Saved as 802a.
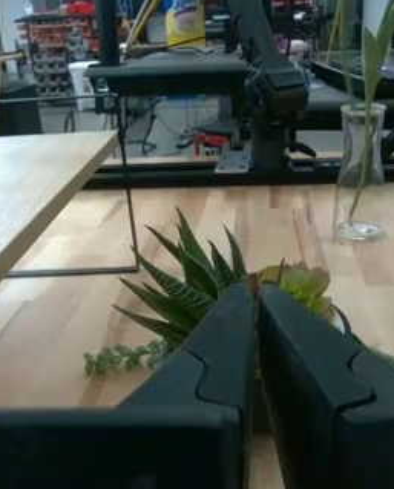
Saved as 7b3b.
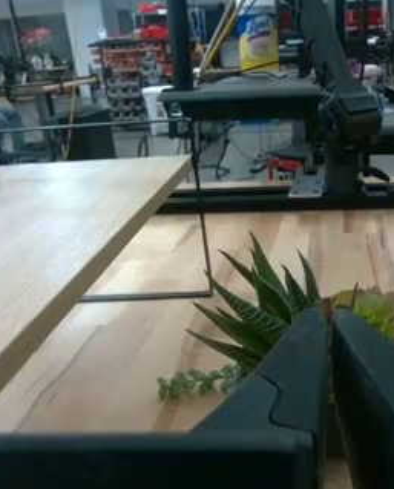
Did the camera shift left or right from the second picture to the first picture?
right
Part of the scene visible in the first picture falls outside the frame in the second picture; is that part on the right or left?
right
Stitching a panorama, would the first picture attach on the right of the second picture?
yes
